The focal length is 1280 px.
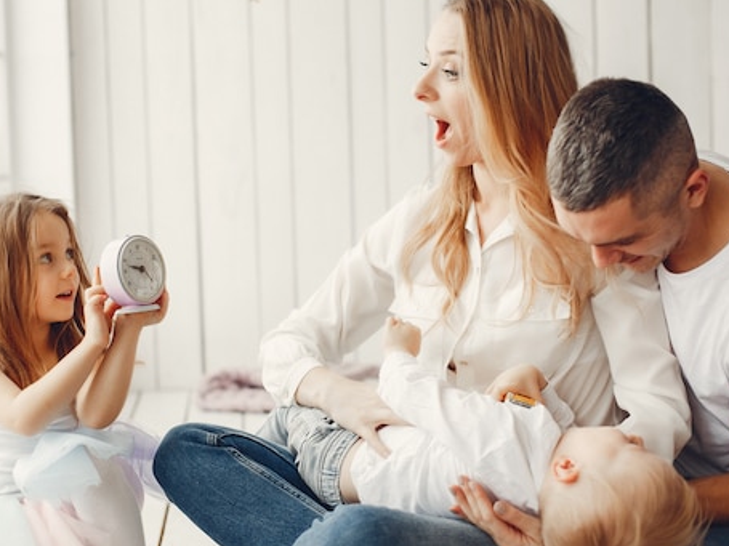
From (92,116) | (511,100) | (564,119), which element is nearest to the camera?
(564,119)

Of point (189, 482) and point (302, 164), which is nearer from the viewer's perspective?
point (189, 482)

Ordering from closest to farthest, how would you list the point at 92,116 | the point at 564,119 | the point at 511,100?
1. the point at 564,119
2. the point at 511,100
3. the point at 92,116

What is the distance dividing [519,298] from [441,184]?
0.28 metres

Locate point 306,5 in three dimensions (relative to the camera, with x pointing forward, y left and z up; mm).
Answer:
(3836, 173, 801)

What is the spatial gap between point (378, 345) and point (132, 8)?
1.26 meters

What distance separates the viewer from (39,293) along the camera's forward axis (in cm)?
210

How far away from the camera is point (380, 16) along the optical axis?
12.6ft

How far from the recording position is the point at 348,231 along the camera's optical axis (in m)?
3.95

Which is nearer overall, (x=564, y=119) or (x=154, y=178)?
(x=564, y=119)

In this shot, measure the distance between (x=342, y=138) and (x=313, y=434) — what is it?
1.90m

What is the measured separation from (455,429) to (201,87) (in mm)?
2240

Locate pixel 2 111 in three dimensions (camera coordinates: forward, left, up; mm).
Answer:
(3589, 1022, 457)

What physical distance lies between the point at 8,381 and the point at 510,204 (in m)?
0.86

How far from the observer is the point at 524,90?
2.11 meters

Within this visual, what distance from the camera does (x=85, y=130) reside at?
384 centimetres

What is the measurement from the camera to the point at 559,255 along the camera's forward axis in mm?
2053

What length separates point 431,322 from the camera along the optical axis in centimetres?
217

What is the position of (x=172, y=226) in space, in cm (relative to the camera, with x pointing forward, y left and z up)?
(390, 59, 14)

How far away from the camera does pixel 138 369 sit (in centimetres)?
396

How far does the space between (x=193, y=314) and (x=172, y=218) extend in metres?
0.30

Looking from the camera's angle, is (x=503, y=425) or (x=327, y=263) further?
(x=327, y=263)

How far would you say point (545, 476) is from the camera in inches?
71.0
